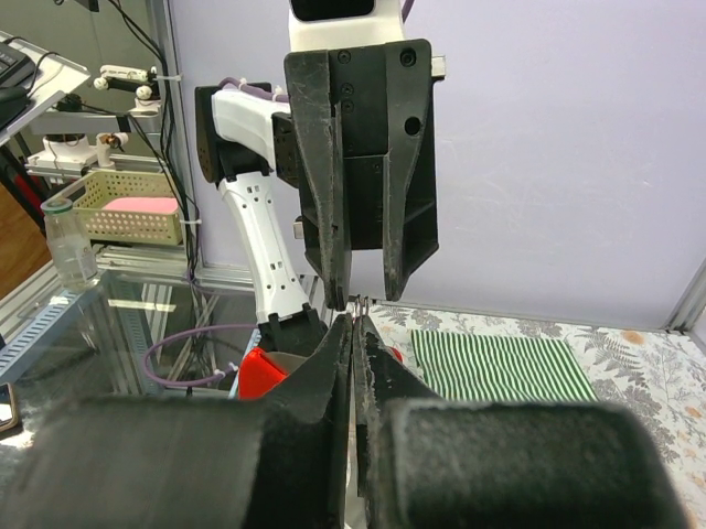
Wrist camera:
lens-to-point at (413, 347) distance: 75 cm.
depth to the point at (674, 162): 73 cm.
the point at (247, 101) observed depth: 44 cm.
the point at (295, 180) depth: 36 cm.
the point at (356, 85)/the point at (402, 206) closer to camera: The point at (402, 206).
